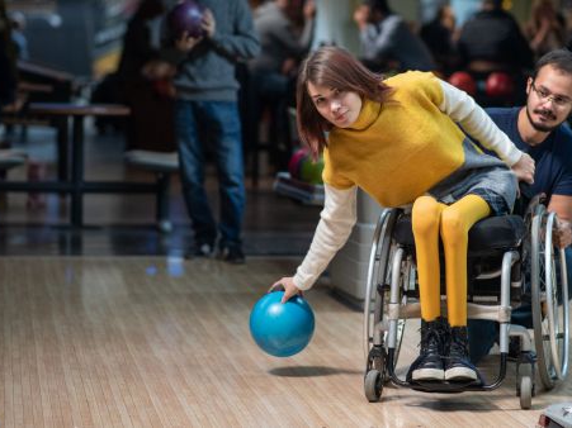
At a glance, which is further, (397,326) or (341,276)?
(341,276)

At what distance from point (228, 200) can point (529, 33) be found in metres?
7.28

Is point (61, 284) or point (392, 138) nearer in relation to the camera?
point (392, 138)

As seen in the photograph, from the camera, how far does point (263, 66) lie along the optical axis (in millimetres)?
12667

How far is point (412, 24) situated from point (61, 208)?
6.35 metres

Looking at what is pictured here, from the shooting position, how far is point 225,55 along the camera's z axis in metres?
7.59

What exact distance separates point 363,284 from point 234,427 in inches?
87.3

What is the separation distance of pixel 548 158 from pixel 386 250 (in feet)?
2.38

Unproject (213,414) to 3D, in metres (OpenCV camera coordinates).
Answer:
(-0.22, 0.61, 4.36)

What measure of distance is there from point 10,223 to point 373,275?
547cm

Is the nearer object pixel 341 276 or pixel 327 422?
pixel 327 422

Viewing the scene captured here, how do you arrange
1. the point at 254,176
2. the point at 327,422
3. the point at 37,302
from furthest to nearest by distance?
the point at 254,176 → the point at 37,302 → the point at 327,422

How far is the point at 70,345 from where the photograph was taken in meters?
5.47

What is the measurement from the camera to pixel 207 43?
7.60 meters

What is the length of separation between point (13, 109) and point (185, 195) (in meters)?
4.94

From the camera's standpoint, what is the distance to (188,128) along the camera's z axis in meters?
7.71

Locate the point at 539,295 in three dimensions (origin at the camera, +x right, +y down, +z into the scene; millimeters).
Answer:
(783, 253, 4440)

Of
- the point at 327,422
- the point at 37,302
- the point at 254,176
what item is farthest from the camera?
the point at 254,176

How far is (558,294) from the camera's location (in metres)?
5.41

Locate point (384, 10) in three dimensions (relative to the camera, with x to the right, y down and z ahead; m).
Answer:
(0.77, -1.59, 11.23)

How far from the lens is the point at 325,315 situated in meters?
6.17

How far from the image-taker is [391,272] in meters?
4.43

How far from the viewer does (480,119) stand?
4.45 metres
